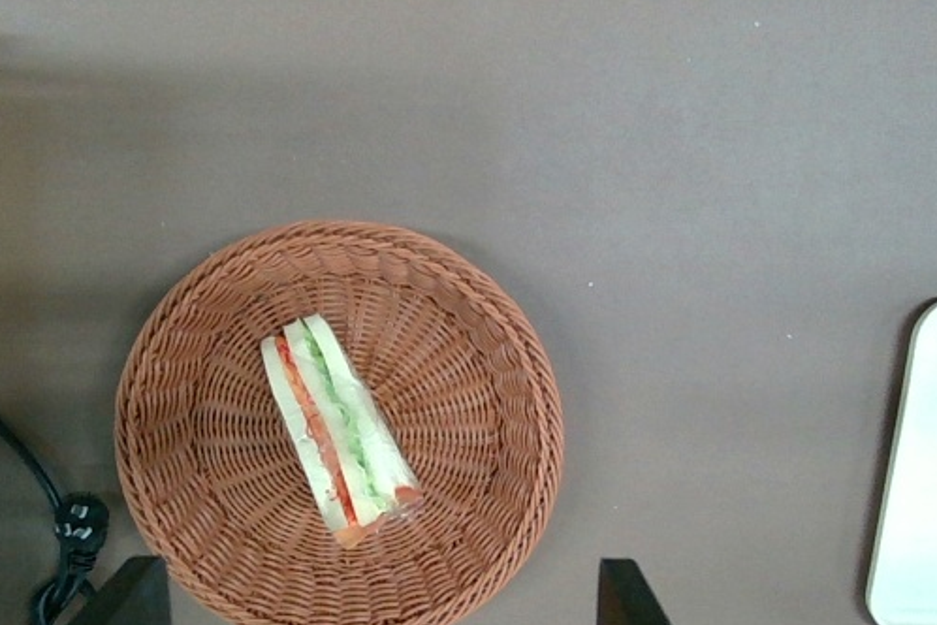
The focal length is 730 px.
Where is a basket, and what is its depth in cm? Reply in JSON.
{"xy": [458, 326], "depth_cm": 50.6}
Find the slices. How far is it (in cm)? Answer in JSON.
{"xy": [337, 450], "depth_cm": 43.4}
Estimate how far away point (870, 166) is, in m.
0.509
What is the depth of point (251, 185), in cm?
50.1
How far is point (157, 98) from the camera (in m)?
0.490
